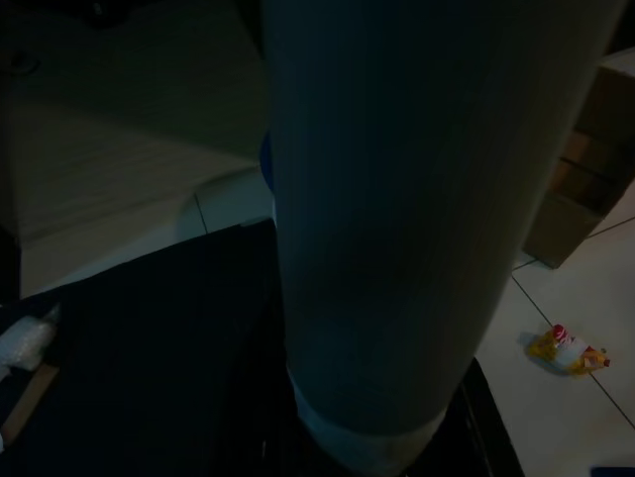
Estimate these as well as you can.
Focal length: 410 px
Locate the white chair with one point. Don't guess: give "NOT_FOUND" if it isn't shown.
NOT_FOUND
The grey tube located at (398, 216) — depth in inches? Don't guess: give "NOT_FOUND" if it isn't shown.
1.7
